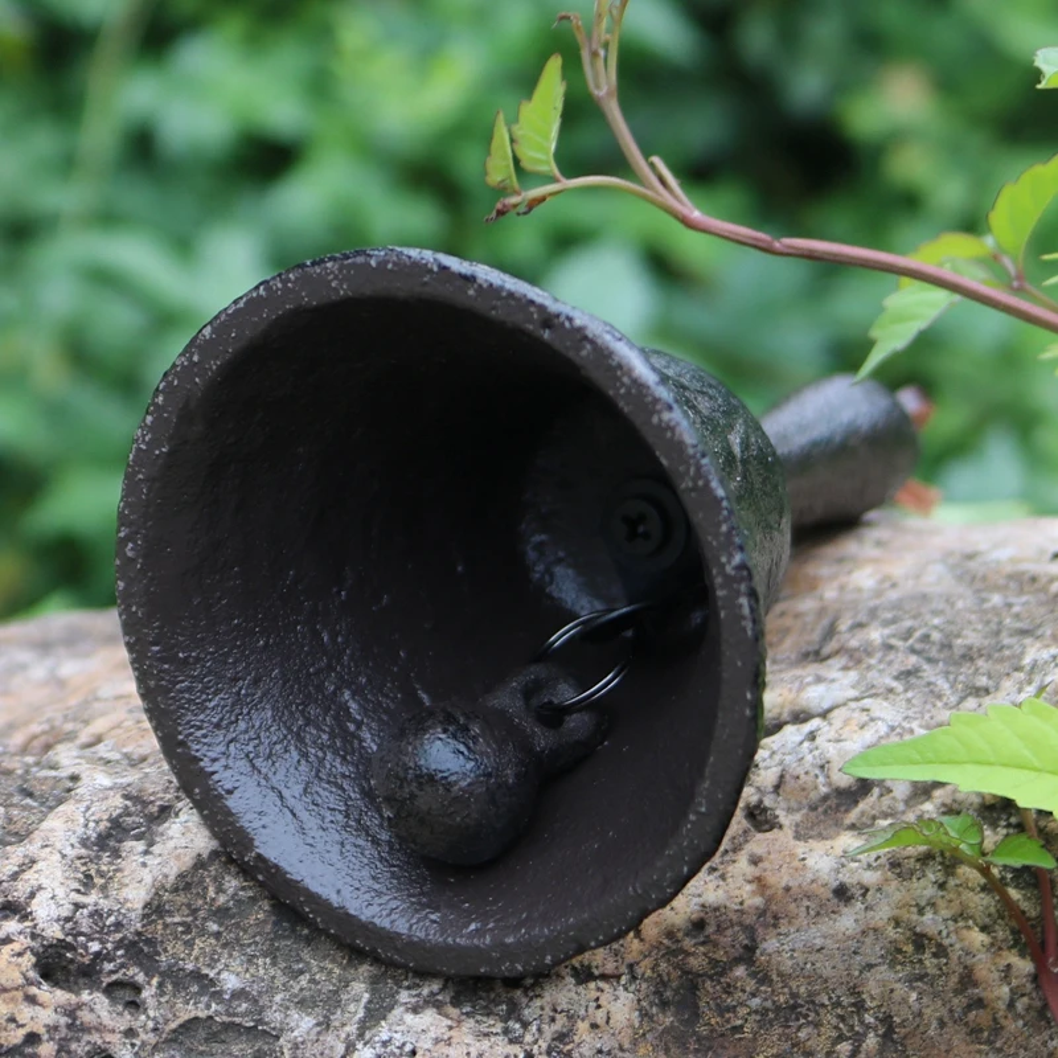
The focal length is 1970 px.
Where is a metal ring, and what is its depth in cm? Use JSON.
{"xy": [590, 627], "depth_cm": 25.4}
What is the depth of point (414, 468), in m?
0.261
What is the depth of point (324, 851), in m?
0.237
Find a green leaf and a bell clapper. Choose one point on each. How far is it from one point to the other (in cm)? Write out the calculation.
Green leaf: pixel (927, 836), depth ~ 21.8 cm
Bell clapper: pixel (499, 747), depth ~ 23.6 cm
Offset in the image plane ~ 4.8 cm
Depth offset = 23.6 - 21.8 = 1.8 cm
Distance = sqrt(offset in the image plane**2 + depth offset**2) = sqrt(4.8**2 + 1.8**2) = 5.1 cm
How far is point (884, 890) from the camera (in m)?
0.230
